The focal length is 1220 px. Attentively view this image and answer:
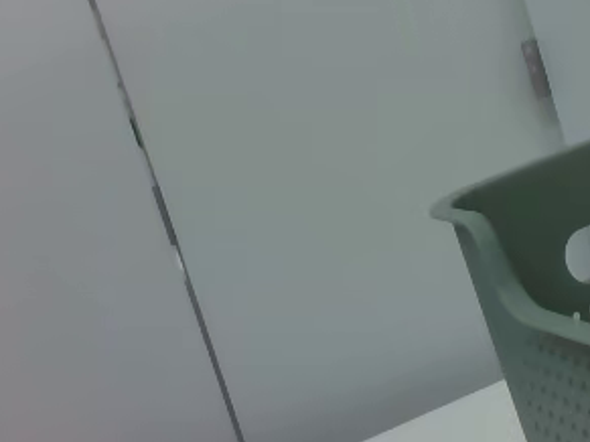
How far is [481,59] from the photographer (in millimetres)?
915

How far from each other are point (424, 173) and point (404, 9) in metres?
0.124

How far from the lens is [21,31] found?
34.23 inches

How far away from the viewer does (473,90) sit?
0.916 metres

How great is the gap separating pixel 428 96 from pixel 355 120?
0.192 ft

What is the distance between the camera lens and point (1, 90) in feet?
2.858

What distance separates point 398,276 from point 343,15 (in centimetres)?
20.0

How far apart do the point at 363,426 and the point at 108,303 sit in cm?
21.1

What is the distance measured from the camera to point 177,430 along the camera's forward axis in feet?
2.989

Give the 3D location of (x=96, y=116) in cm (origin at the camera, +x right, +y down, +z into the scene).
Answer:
(-14.0, -7.4, 88.3)

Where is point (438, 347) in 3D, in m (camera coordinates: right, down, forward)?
(0.109, 0.097, 0.933)

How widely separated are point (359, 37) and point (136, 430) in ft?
1.077

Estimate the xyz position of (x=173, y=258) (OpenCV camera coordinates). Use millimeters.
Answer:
(-88, 27, 900)

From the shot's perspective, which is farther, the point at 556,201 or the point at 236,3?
the point at 236,3

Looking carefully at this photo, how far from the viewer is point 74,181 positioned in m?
0.885

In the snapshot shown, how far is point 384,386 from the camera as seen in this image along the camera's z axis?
0.930 m

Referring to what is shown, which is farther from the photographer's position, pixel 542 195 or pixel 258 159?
pixel 258 159

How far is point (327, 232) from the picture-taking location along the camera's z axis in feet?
3.000

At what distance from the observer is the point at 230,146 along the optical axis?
898 mm

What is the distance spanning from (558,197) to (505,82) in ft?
1.206
